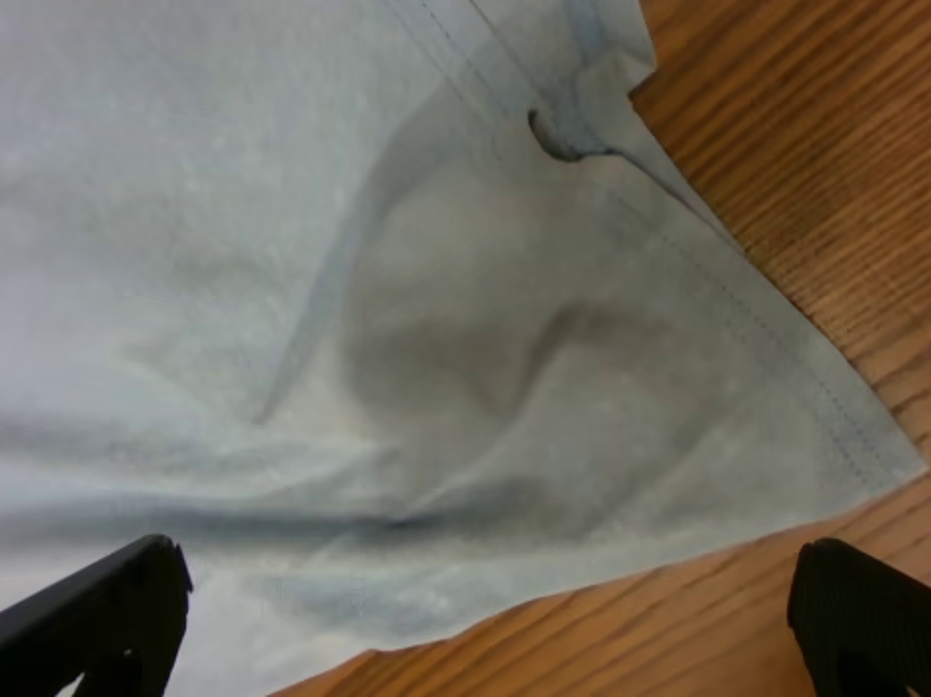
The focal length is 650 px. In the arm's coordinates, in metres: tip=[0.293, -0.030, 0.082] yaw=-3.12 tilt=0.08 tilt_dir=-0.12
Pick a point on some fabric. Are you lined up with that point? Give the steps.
Fabric: pixel (275, 325)
Going straight down, the gripper lands at: (518, 326)
Error right in the image ≈ -0.069 m
Error up in the image ≈ -0.003 m
Image right, in the arm's axes = (cos(yaw), sin(yaw)) = (cos(-3.12), sin(-3.12)) = (-1.000, -0.022)
Image up, in the arm's axes = (-sin(yaw), cos(yaw)) = (0.022, -1.000)
Move = error right × image right + error up × image up = -0.069 × (-1.000, -0.022) + (-0.003) × (0.022, -1.000) = (0.069, 0.005) m
Goal = tip + move = (0.293, -0.030) + (0.069, 0.005) = (0.362, -0.025) m
Distance to move = √(0.069² + 0.005²) = 0.069 m
Lined up (within 0.02 m)? 0.069 ≥ 0.02, so no
